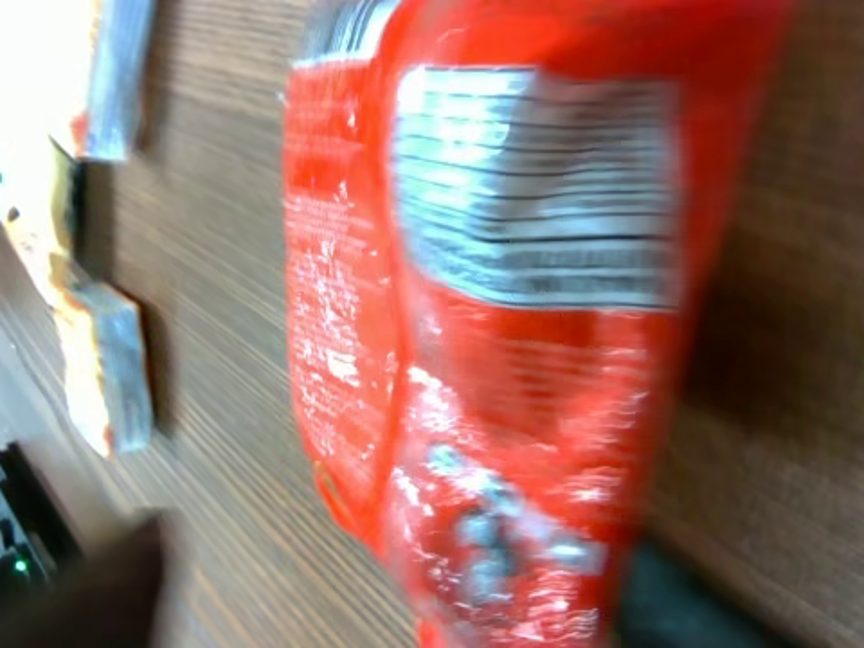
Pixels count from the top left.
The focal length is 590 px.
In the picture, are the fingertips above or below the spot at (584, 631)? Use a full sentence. The fingertips appear above the spot at (584, 631) in the picture.
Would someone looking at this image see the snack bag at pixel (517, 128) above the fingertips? Yes.
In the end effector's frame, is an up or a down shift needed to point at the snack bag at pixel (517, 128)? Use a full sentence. In the gripper frame, pointing straight at the snack bag at pixel (517, 128) requires the gripper to move up.
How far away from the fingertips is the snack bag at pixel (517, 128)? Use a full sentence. The gap from the gripper tips to the snack bag at pixel (517, 128) is around 6.6 cm.
